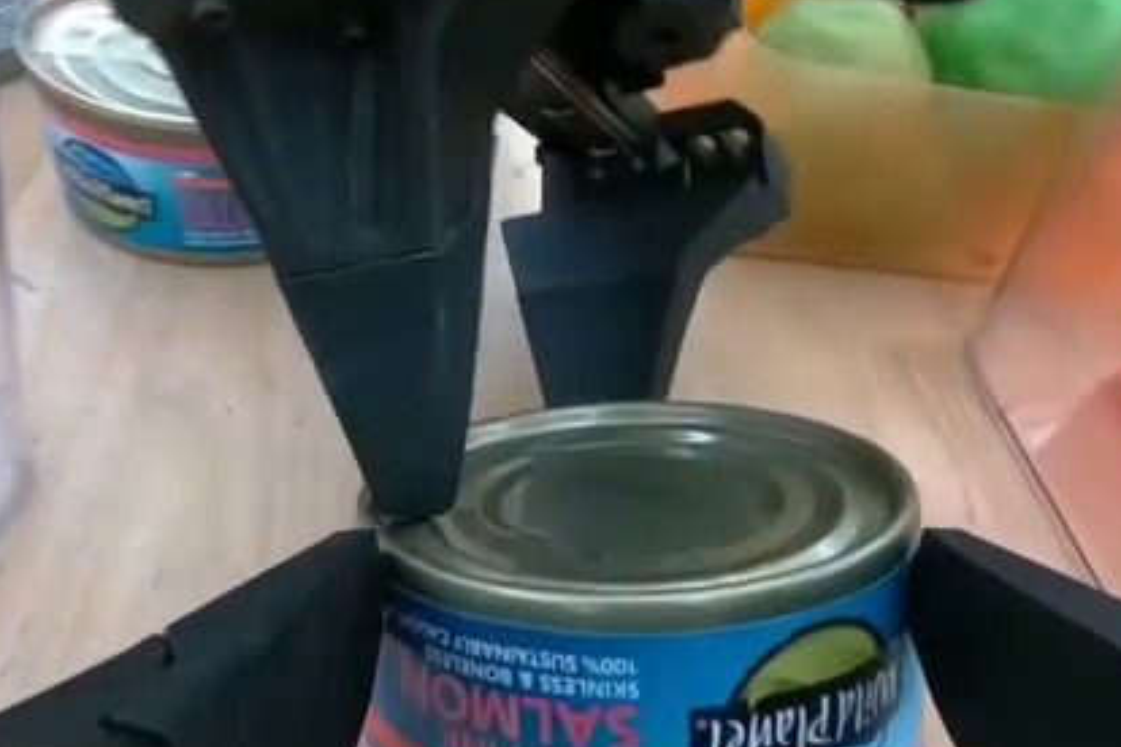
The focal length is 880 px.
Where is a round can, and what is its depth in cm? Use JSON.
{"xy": [152, 193], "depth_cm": 21.6}
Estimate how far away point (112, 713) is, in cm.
6.2
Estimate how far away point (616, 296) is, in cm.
17.8
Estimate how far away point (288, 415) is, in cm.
20.2
